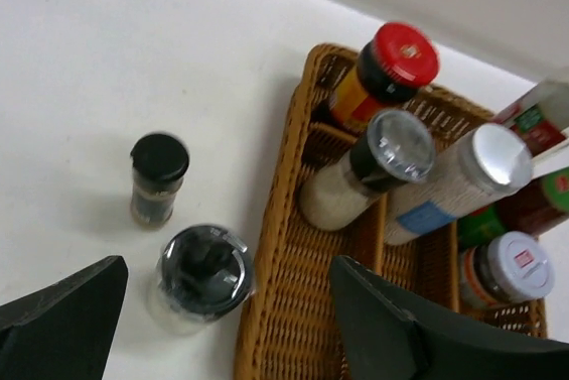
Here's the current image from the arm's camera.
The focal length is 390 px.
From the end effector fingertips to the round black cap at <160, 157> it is 147 millimetres.
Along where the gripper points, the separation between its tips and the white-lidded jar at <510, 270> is 96 millimetres.
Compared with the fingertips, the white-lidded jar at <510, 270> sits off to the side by 235 millimetres to the right.
